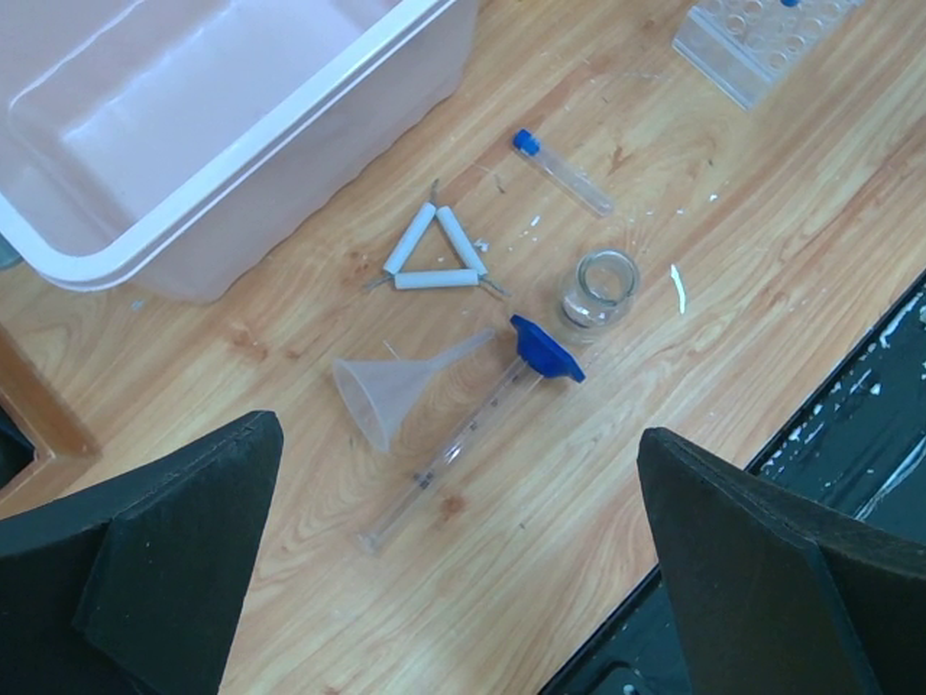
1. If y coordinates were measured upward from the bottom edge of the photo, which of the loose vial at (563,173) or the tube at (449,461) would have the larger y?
The loose vial
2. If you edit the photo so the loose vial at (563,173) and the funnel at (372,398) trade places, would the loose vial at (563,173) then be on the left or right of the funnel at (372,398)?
Left
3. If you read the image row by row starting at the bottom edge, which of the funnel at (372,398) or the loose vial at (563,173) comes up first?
The funnel
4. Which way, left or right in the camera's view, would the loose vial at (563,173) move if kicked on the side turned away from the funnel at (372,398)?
Left
